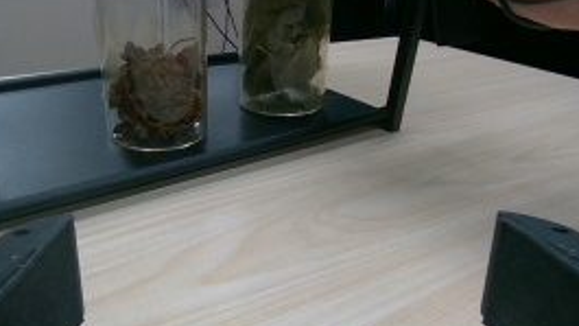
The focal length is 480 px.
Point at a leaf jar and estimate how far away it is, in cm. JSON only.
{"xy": [285, 36], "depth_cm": 31.8}
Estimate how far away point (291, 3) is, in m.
0.31
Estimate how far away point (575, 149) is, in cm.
34.5
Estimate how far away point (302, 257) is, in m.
0.22
